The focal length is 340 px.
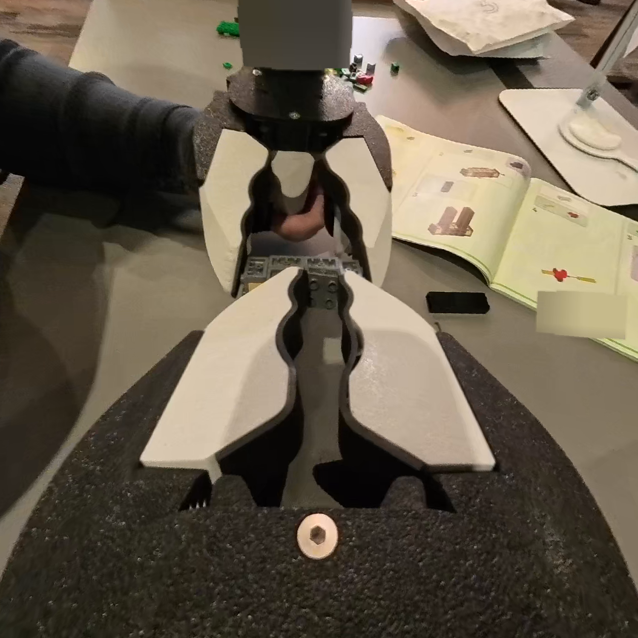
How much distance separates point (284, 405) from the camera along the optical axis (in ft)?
0.245

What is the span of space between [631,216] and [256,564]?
48.6 centimetres

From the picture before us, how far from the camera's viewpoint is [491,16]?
0.463 meters

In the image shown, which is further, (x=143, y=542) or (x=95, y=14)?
(x=95, y=14)

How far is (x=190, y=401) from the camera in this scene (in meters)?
0.076

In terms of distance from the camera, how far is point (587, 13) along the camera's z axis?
2.447m

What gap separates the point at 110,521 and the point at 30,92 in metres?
0.324

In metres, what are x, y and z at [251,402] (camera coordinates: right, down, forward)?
(-0.015, 0.018, 0.075)

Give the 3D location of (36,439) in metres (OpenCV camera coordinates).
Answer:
(-0.165, 0.070, 0.207)

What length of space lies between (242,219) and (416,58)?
0.506 meters

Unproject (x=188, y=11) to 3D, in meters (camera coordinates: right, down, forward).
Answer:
(-0.192, -0.455, 0.481)

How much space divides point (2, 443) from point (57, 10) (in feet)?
8.338

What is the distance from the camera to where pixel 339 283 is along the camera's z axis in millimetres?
119

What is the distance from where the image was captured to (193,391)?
0.256 ft

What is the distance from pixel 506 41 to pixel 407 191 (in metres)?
0.323

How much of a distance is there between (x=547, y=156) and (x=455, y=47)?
0.687 feet

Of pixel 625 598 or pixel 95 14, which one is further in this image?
pixel 95 14

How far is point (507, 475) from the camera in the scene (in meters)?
0.063

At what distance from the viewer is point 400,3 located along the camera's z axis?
489 millimetres

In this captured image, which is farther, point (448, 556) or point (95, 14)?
point (95, 14)

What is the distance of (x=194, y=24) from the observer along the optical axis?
0.464 meters
